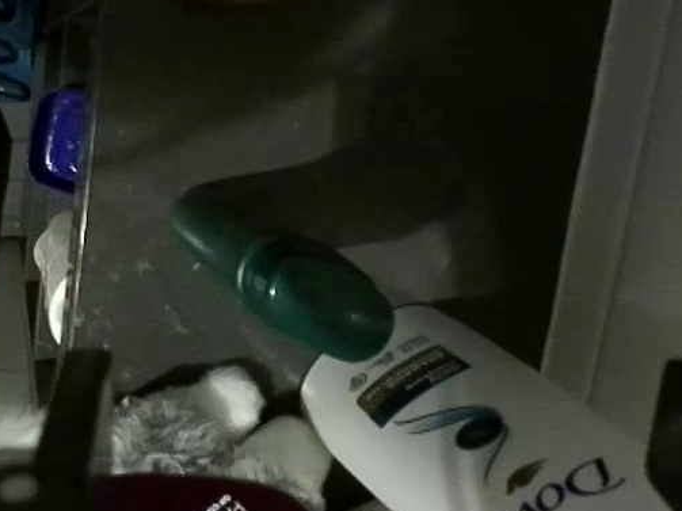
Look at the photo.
(1) Is the white Dove bottle at (x=487, y=460) in front of point (x=372, y=172), as seen from the camera? (yes/no)
Solution: yes
(2) Length of the straight line joining point (x=406, y=148) and the white Dove bottle at (x=487, y=460)?
Solution: 15.1 centimetres
(3) Distance of point (x=392, y=179) from the lens?
Solution: 41.0 centimetres
(4) What's the distance to point (x=671, y=113) from the camera position?
Solution: 38.3 centimetres
(5) How far does point (x=406, y=148) lie from the point of view of this shot?
Solution: 40.9 centimetres
(6) Between point (x=372, y=172) and point (x=179, y=264), how far is it?
Solution: 8.6 centimetres
(7) What's the camera depth reading for point (x=258, y=94)?
Solution: 38.5 centimetres
